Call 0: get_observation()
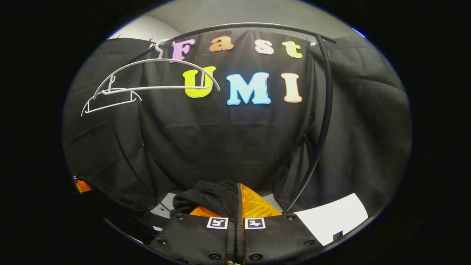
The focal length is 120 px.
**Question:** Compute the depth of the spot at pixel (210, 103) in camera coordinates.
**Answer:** 85.3 cm

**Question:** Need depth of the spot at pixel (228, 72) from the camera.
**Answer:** 81.2 cm

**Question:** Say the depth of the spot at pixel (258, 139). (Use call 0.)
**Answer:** 90.5 cm

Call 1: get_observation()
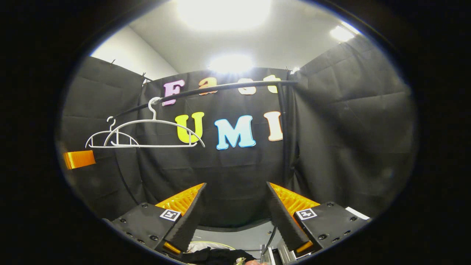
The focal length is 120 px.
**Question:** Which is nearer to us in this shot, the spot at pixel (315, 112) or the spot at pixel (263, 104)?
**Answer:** the spot at pixel (315, 112)

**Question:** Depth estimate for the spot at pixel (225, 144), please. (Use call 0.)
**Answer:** 91.3 cm

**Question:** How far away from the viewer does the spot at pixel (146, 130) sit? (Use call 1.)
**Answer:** 92.0 cm

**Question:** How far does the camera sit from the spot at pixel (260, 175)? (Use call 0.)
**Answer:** 101.1 cm

